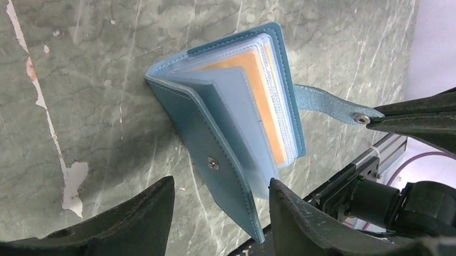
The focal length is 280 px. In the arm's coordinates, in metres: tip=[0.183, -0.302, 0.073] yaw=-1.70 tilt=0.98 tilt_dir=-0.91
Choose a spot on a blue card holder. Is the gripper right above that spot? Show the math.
Blue card holder: at (205, 97)
Going straight down, the gripper lands at: (221, 183)
Error right in the image: about -0.008 m
Error up in the image: about 0.044 m
Image right, in the arm's axes = (cos(yaw), sin(yaw)) = (cos(-1.70), sin(-1.70)) = (-0.129, -0.992)
Image up, in the arm's axes = (-sin(yaw), cos(yaw)) = (0.992, -0.129)
Move = error right * image right + error up * image up = -0.008 * (-0.129, -0.992) + 0.044 * (0.992, -0.129) = (0.045, 0.002) m
New position = tip + move = (0.183, -0.302) + (0.045, 0.002) = (0.228, -0.300) m
Length of the move = sqrt(0.045^2 + 0.002^2) = 0.045 m
Lined up (within 0.02 m)? 0.045 >= 0.02, so no
